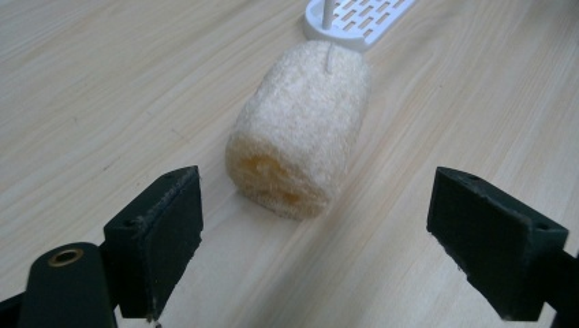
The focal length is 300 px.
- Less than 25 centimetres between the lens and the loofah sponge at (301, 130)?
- Yes
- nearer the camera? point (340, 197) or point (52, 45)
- Point (340, 197)
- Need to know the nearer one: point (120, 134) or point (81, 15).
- Point (120, 134)
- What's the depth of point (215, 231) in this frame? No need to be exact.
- 17 centimetres
